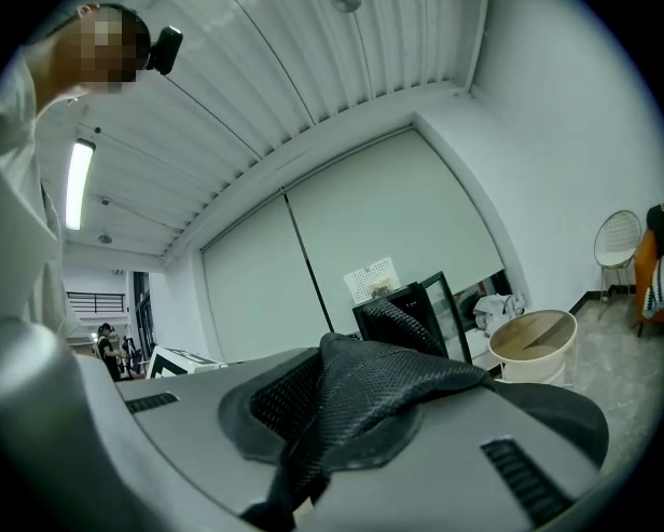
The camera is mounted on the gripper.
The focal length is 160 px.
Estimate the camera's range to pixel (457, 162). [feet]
3.9 feet
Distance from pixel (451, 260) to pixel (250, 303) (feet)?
7.1 feet
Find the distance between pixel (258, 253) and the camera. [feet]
6.1 feet
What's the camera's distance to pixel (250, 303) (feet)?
6.0 feet
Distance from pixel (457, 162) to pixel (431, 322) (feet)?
4.9 feet
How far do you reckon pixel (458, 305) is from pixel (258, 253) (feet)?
7.8 feet
